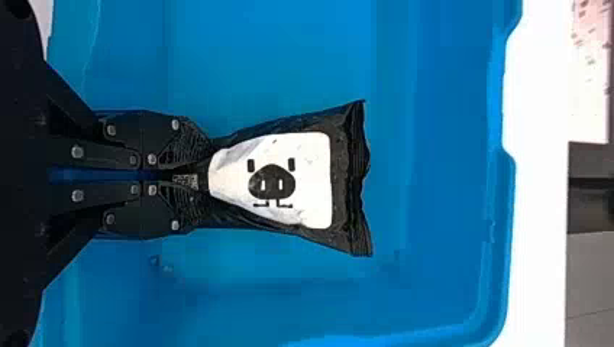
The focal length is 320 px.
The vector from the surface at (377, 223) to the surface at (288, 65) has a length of 0.126 metres.
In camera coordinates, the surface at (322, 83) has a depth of 0.212 metres.
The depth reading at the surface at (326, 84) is 0.213 metres.
